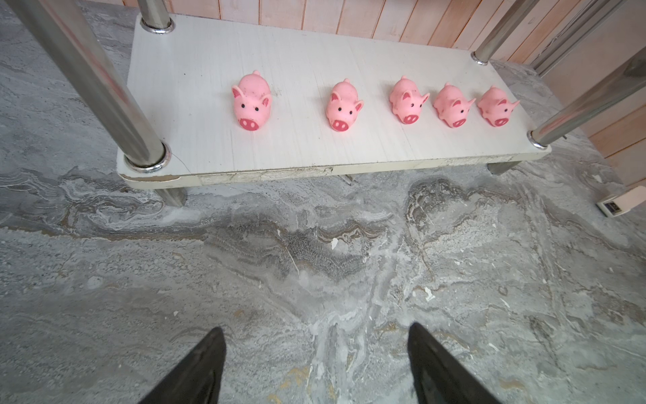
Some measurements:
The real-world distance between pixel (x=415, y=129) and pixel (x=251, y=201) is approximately 20 cm.
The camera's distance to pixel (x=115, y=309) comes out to 18 cm.
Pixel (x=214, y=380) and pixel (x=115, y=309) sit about 16 cm from each other.
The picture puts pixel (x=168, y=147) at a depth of 18 cm.
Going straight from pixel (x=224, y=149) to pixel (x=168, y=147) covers 4 cm.
